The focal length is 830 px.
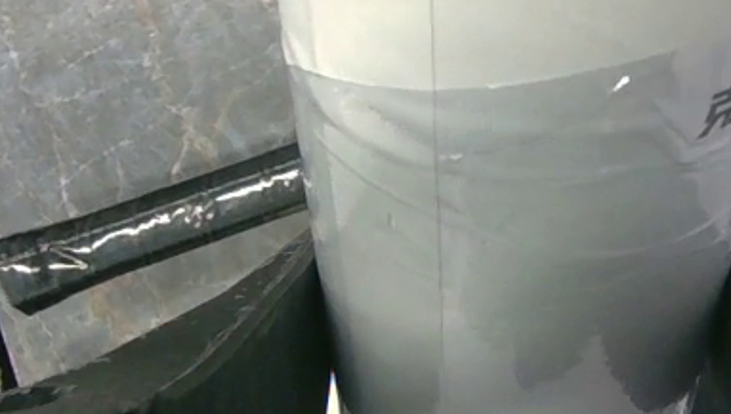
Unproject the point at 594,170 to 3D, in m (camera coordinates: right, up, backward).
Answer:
(0.025, 0.004, -0.088)

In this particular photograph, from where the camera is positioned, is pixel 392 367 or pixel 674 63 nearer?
pixel 674 63

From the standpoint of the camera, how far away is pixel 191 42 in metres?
0.358

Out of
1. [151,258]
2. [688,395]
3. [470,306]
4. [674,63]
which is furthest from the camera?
[151,258]

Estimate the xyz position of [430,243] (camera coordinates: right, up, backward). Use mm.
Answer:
(8, -4, -98)

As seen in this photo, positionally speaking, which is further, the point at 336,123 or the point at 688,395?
the point at 688,395

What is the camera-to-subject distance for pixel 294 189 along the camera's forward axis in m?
0.311

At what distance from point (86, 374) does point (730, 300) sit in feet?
0.274

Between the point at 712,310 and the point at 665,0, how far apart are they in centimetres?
5.9

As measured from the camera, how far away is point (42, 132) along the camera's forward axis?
0.369 meters

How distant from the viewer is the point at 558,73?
8.1cm

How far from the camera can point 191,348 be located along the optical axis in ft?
0.316

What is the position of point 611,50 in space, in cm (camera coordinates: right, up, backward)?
(2.5, 1.6, -8.0)

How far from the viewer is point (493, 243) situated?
9.5 centimetres

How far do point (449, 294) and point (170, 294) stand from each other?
0.281m

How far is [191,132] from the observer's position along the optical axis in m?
0.361

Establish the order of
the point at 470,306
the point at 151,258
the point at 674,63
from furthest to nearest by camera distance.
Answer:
the point at 151,258 > the point at 470,306 > the point at 674,63

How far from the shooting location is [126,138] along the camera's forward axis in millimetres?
365

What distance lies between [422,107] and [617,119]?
0.068 ft

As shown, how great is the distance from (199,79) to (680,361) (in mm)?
278

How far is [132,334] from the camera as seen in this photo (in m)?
0.371

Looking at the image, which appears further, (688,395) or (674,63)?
(688,395)
